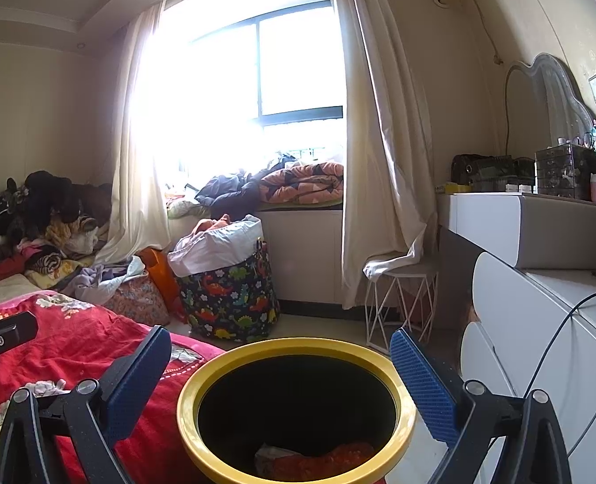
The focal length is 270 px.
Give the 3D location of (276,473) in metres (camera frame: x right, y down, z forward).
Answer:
(-0.026, 0.340, 0.291)

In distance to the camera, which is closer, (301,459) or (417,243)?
(301,459)

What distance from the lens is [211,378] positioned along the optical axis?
11.93 inches

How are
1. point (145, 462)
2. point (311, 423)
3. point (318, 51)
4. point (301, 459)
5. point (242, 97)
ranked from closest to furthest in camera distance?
point (145, 462) → point (301, 459) → point (311, 423) → point (318, 51) → point (242, 97)

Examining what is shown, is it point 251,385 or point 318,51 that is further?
point 318,51

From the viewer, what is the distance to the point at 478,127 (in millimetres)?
1118

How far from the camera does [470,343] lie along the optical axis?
59.7 cm

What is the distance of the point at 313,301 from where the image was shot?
1570 millimetres

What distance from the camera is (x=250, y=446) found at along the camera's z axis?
13.44 inches

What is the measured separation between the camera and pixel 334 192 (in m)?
1.43

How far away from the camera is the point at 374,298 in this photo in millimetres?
1289

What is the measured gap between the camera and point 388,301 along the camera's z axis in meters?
1.33

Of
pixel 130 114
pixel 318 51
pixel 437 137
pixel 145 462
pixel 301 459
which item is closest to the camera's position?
pixel 145 462

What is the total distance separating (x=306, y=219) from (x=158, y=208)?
103.0 cm

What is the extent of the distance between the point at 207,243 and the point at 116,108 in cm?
146.6

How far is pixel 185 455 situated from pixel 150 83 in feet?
7.70

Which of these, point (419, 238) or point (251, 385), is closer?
point (251, 385)

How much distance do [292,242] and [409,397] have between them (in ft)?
4.31

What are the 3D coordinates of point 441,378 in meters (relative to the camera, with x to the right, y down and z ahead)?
(0.050, 0.045, 0.075)

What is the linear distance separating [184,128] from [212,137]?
375 mm

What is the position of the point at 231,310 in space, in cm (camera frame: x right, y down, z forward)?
(-31.7, 32.8, 123.6)

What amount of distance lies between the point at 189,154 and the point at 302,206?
1.57 meters

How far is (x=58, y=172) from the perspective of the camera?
1.71 m
